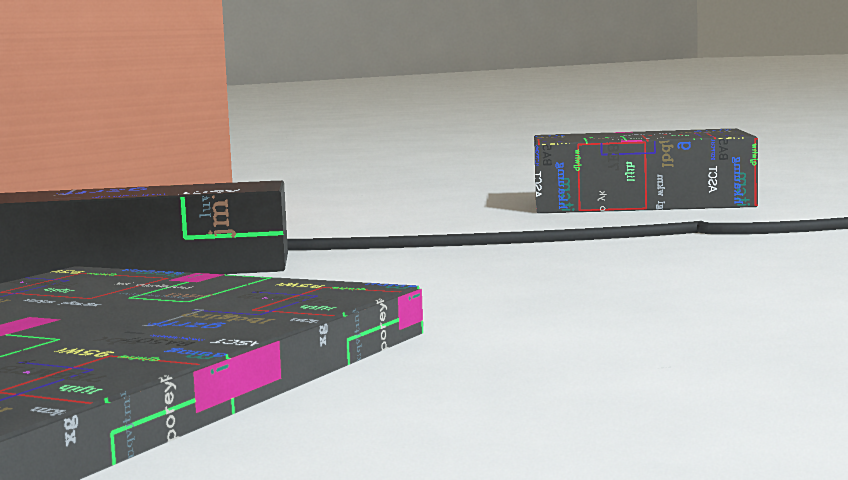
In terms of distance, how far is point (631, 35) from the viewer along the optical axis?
5.356 m

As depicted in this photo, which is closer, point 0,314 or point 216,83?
point 0,314

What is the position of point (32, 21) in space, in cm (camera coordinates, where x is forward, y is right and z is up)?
(75.3, -21.6, 12.0)

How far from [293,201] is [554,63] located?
4260 mm

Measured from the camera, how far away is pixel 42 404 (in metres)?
0.314

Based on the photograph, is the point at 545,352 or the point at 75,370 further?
the point at 545,352

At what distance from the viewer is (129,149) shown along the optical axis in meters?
0.810

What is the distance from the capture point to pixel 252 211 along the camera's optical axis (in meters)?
0.585

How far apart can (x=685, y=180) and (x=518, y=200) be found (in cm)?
11.5

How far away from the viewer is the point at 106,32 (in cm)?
79.2

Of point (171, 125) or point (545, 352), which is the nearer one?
point (545, 352)

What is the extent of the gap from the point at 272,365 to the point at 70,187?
1.440 ft

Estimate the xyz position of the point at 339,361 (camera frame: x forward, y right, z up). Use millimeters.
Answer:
(407, -25, -36)

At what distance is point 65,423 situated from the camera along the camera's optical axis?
0.305 metres

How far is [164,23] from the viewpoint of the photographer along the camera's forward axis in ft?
2.704

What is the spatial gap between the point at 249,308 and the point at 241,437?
8.8 cm

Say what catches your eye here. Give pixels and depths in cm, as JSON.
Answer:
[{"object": "box", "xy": [646, 170], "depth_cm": 74.7}]

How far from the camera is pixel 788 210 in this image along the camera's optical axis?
2.388 feet
